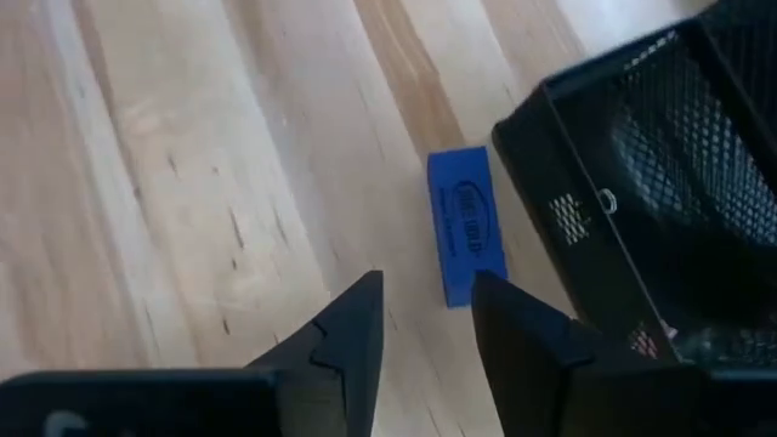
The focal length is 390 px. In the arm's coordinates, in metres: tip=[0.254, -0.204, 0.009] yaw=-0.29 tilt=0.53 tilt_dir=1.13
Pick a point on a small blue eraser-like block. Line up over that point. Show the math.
Small blue eraser-like block: at (464, 240)
Where the gripper would land: (422, 285)
Error right in the picture ≈ 0.011 m
Error up in the picture ≈ 0.014 m
Picture right, in the arm's axes = (cos(yaw), sin(yaw)) = (cos(-0.29), sin(-0.29)) = (0.958, -0.286)
Picture up, in the arm's axes = (-sin(yaw), cos(yaw)) = (0.286, 0.958)
Move = error right * picture right + error up * picture up = 0.011 * (0.958, -0.286) + 0.014 * (0.286, 0.958) = (0.015, 0.010) m
Goal = tip + move = (0.254, -0.204) + (0.015, 0.010) = (0.269, -0.194) m
Distance to move = sqrt(0.015^2 + 0.010^2) = 0.018 m
Lined up to begin with (within 0.02 m)? 0.018 < 0.02, so yes
